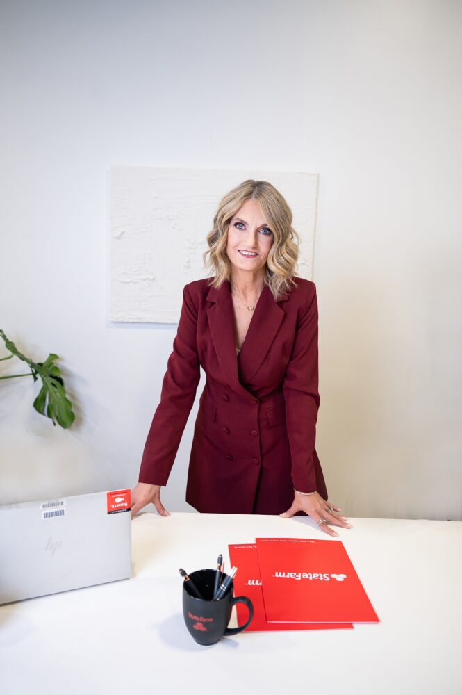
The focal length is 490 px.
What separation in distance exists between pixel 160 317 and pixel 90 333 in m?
0.40

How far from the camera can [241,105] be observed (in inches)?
98.9

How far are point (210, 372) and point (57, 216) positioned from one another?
4.78ft

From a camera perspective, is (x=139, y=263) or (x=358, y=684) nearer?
(x=358, y=684)

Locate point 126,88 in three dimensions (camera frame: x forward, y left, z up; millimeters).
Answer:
(2496, 536, 1321)

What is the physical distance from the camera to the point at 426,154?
257cm

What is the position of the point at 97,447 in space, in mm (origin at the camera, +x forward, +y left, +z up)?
(2831, 776, -581)

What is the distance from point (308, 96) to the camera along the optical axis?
2508mm

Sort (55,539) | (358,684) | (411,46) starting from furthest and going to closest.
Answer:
(411,46)
(55,539)
(358,684)

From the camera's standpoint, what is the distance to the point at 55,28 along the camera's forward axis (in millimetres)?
2443

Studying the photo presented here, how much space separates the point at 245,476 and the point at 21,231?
5.92 feet

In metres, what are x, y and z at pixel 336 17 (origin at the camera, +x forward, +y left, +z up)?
(2.44, -0.53, 1.65)

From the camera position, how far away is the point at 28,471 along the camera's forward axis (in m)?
2.84

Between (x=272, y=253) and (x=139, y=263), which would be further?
(x=139, y=263)

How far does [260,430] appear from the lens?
1743 mm

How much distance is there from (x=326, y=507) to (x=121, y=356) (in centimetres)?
160

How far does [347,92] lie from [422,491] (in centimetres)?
226

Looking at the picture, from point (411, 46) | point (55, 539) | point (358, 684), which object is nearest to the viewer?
point (358, 684)

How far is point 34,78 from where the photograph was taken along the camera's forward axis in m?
2.49

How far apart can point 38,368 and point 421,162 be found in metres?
2.30

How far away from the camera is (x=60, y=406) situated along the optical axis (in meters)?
2.56

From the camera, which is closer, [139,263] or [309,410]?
[309,410]

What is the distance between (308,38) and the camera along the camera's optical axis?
8.05ft
